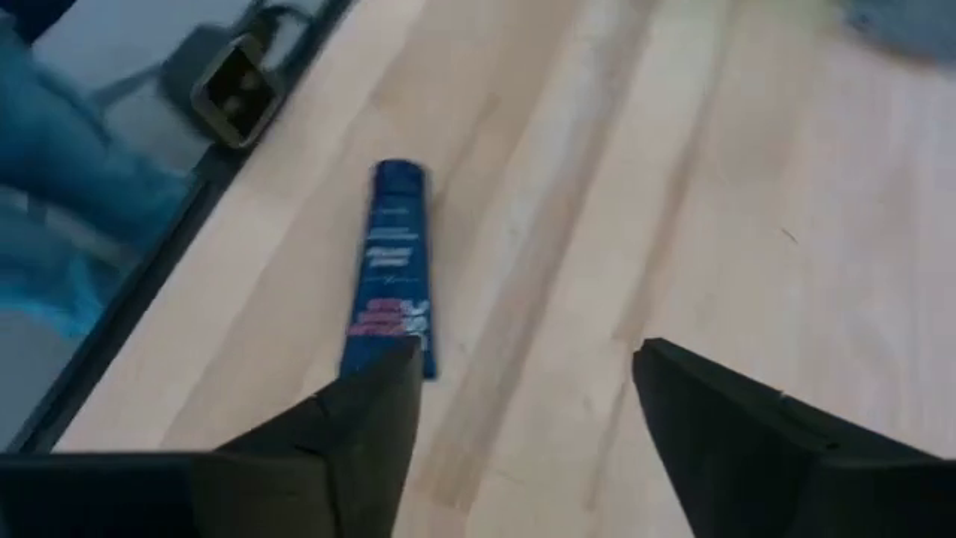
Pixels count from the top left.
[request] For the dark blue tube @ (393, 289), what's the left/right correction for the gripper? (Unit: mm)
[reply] From here, 51mm left.
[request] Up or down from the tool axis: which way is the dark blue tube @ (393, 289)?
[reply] It's down in the gripper's frame.
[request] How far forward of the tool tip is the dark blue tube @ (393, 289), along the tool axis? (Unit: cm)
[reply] 11.0cm forward.
